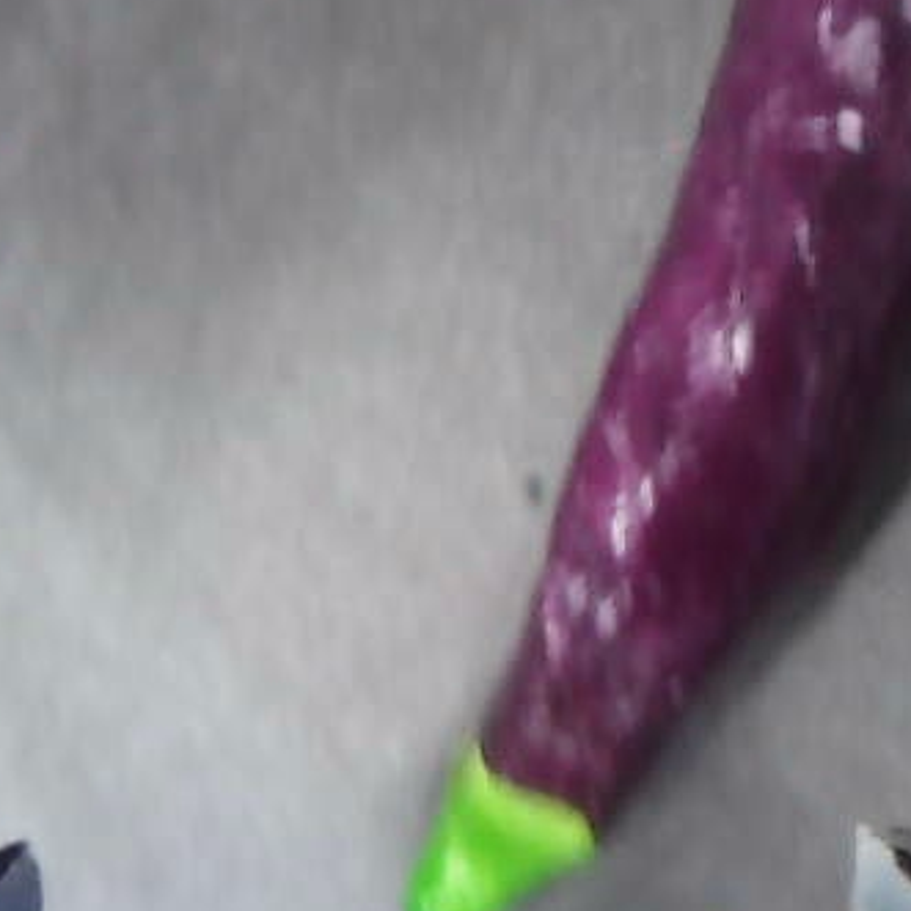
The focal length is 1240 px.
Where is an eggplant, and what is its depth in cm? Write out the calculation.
Pixel: (772, 364)
Edges: (597, 390), (828, 494)
Apparent size = √((828 − 597)² + (494 − 390)²) = 253 px
True size ≈ 3.1 cm
Depth = focal length × true size ÷ apparent size = 1240 × 3.1 ÷ 253 = 15.2 cm
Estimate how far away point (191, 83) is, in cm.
19.9
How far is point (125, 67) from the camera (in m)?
0.202
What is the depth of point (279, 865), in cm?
18.8
